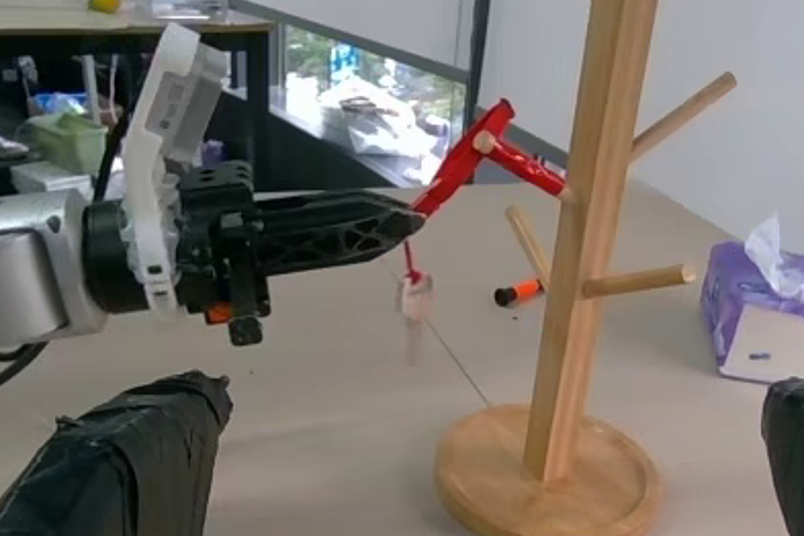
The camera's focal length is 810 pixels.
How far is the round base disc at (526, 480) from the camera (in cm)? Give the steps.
Real span ≈ 12.0 cm
Edge pixels: (435, 462), (656, 506)
Apparent span = √((656 - 435)² + (506 - 462)²) = 225 px
Depth = focal length × real span / apparent span = 810 × 12.0 / 225 = 43.2 cm
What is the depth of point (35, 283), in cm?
31.4
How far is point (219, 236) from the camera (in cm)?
32.4
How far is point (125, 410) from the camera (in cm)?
8.6
